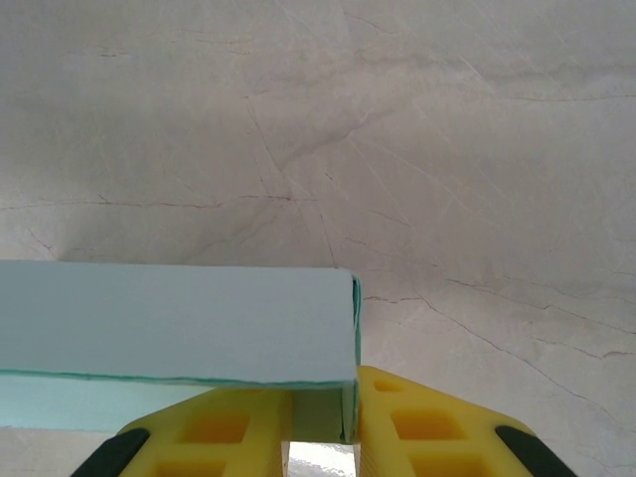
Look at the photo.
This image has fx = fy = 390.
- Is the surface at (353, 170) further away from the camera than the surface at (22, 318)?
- Yes.
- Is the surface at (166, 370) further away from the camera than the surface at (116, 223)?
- No.
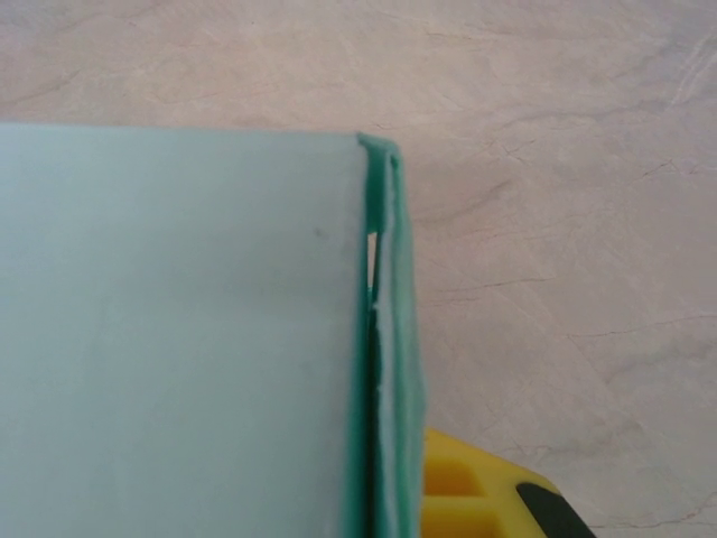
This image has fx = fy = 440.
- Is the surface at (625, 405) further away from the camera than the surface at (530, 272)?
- No.
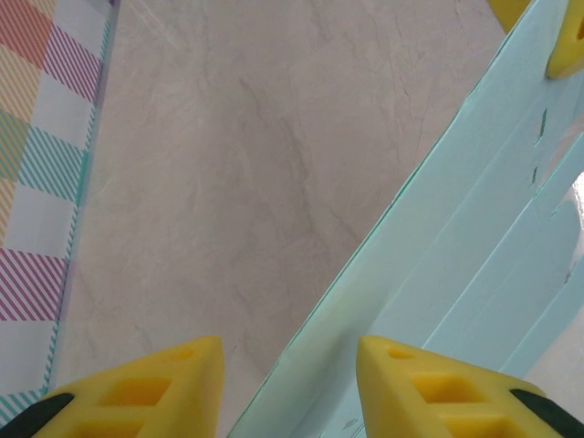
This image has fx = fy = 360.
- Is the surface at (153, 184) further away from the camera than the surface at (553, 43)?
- Yes.
